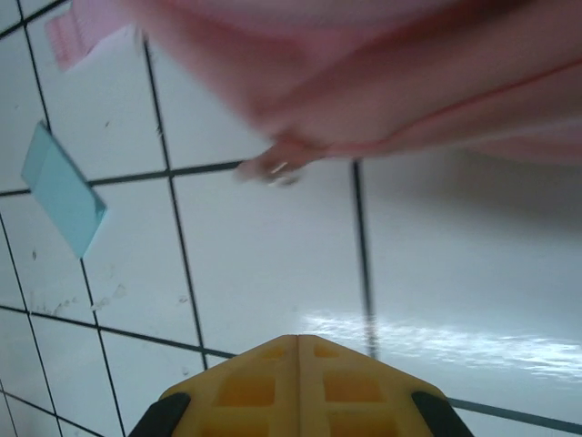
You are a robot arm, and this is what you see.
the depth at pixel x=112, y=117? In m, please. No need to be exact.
Roughly 0.20m.

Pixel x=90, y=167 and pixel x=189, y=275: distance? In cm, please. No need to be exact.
My estimate is 9cm.

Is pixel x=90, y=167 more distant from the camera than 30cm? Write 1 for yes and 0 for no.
0

